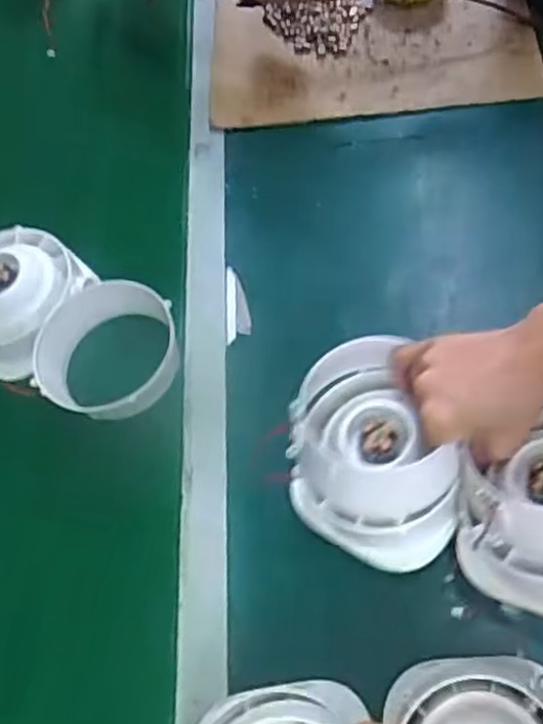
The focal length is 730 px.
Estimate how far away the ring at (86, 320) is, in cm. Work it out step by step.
Edges: (32, 351), (180, 351)
True size ≈ 13.8 cm
Apparent size = 180 − 32 = 148 px
Depth = focal length × true size ÷ apparent size = 730 × 13.8 ÷ 148 = 68.1 cm
